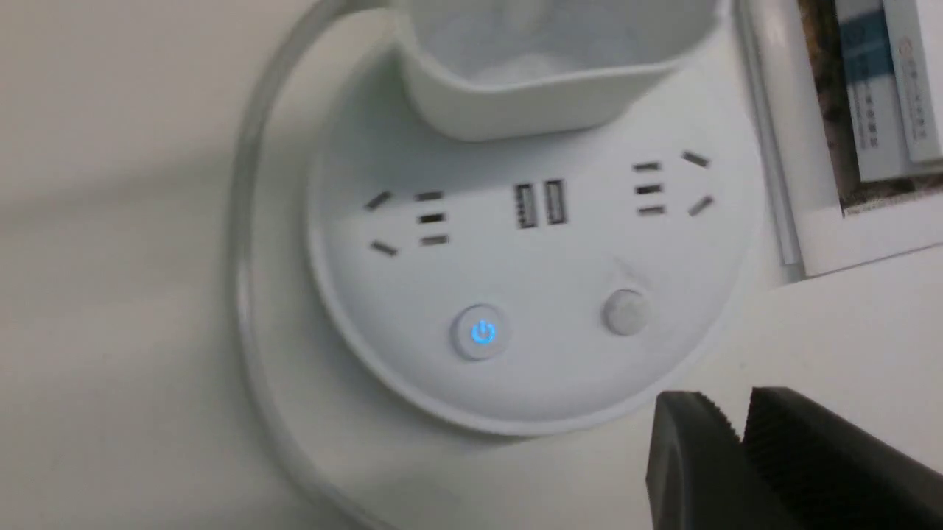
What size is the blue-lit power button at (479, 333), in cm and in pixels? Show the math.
Actual span ≈ 1.7 cm
Opposite edges: (454, 346), (506, 320)
Span in pixels = sqrt((506 - 454)^2 + (346 - 320)^2) = 58 px
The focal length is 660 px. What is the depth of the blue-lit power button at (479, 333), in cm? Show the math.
Distance = focal length * actual span / span in pixels = 660 * 1.7 / 58 = 19.3 cm
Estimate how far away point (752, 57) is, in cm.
22.3
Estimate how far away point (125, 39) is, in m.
0.212
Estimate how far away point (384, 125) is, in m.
0.189
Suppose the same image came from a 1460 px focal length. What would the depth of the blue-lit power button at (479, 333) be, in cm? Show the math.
Distance = focal length * actual span / span in pixels = 1460 * 1.7 / 58 = 42.8 cm
